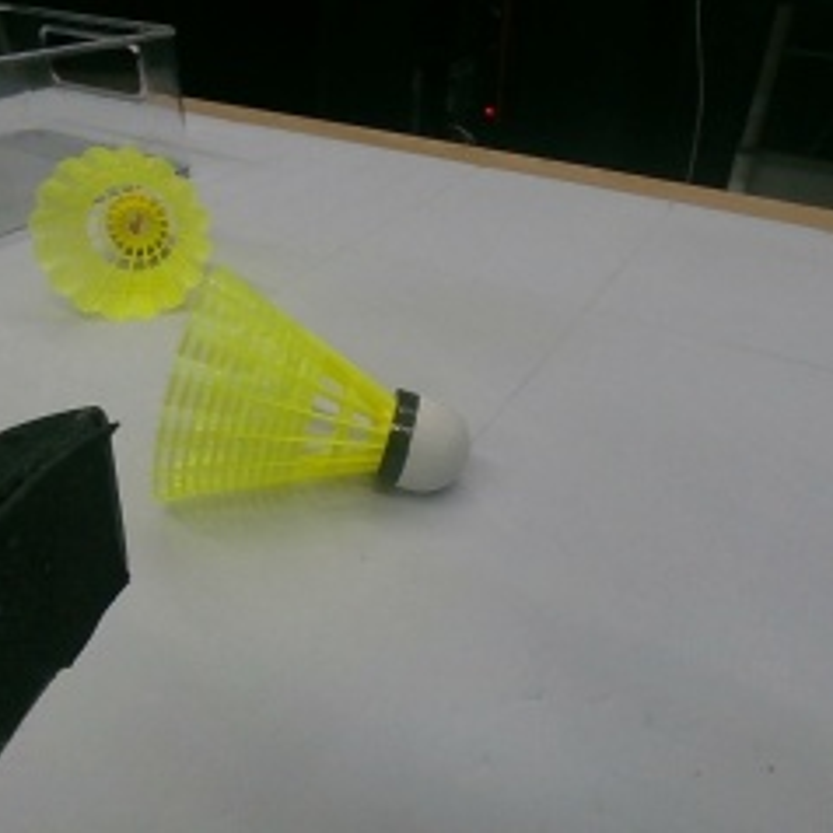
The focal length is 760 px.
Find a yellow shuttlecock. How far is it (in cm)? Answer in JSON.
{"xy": [117, 218], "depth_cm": 29.3}
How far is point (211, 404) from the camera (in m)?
0.19
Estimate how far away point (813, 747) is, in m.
0.16
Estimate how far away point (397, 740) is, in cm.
15.5
